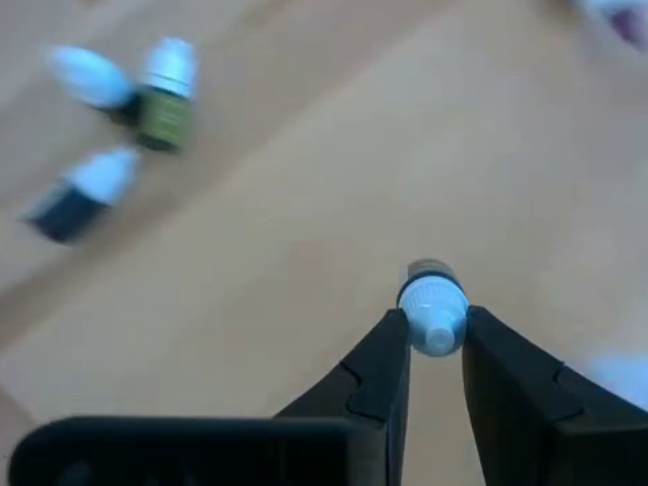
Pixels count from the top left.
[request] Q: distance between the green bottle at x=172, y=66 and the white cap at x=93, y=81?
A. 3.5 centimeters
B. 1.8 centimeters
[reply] A. 3.5 centimeters
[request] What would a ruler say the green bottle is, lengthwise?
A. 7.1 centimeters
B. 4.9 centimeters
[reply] B. 4.9 centimeters
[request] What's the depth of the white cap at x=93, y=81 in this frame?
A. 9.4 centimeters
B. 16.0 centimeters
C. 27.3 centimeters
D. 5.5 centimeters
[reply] B. 16.0 centimeters
